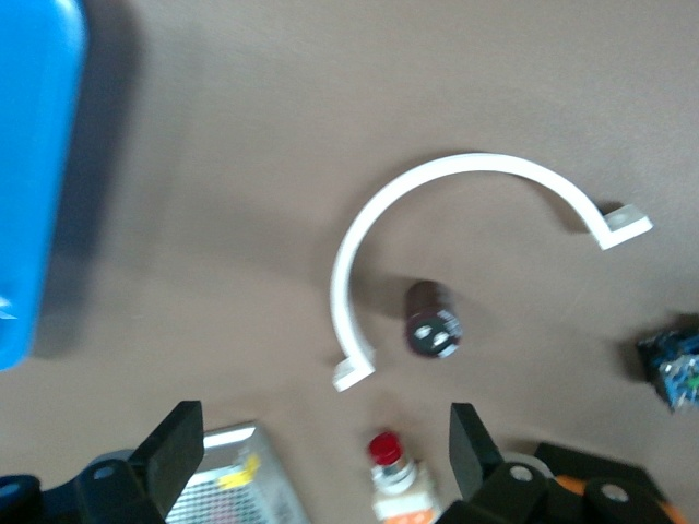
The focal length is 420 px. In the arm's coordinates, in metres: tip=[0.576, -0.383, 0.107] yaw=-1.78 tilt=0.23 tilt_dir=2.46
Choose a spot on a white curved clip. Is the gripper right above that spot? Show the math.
White curved clip: at (613, 228)
Spot straight below the gripper: (351, 326)
Error right in the image ≈ 0.138 m
Error up in the image ≈ 0.060 m
Image right, in the arm's axes = (cos(yaw), sin(yaw)) = (cos(-1.78), sin(-1.78)) = (-0.208, -0.978)
Image up, in the arm's axes = (-sin(yaw), cos(yaw)) = (0.978, -0.208)
Move = error right × image right + error up × image up = 0.138 × (-0.208, -0.978) + 0.060 × (0.978, -0.208) = (0.030, -0.147) m
Target = tip + move = (0.576, -0.383) + (0.030, -0.147) = (0.606, -0.530) m
Distance to move = √(0.030² + (-0.147)²) = 0.150 m
Lined up (within 0.02 m)? 0.150 ≥ 0.02, so no
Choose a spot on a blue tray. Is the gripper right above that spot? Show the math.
Blue tray: at (49, 82)
Spot straight below the gripper: (351, 326)
Error right in the image ≈ -0.151 m
Error up in the image ≈ 0.138 m
Image right, in the arm's axes = (cos(yaw), sin(yaw)) = (cos(-1.78), sin(-1.78)) = (-0.208, -0.978)
Image up, in the arm's axes = (-sin(yaw), cos(yaw)) = (0.978, -0.208)
Move = error right × image right + error up × image up = -0.151 × (-0.208, -0.978) + 0.138 × (0.978, -0.208) = (0.166, 0.119) m
Target = tip + move = (0.576, -0.383) + (0.166, 0.119) = (0.742, -0.264) m
Distance to move = √(0.166² + 0.119²) = 0.204 m
Lined up (within 0.02 m)? 0.204 ≥ 0.02, so no
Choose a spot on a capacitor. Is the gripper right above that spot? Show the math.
Capacitor: at (433, 326)
Spot straight below the gripper: (351, 326)
Error right in the image ≈ 0.045 m
Error up in the image ≈ 0.013 m
Image right, in the arm's axes = (cos(yaw), sin(yaw)) = (cos(-1.78), sin(-1.78)) = (-0.208, -0.978)
Image up, in the arm's axes = (-sin(yaw), cos(yaw)) = (0.978, -0.208)
Move = error right × image right + error up × image up = 0.045 × (-0.208, -0.978) + 0.013 × (0.978, -0.208) = (0.003, -0.047) m
Target = tip + move = (0.576, -0.383) + (0.003, -0.047) = (0.579, -0.430) m
Distance to move = √(0.003² + (-0.047)²) = 0.047 m
Lined up (within 0.02 m)? 0.047 ≥ 0.02, so no
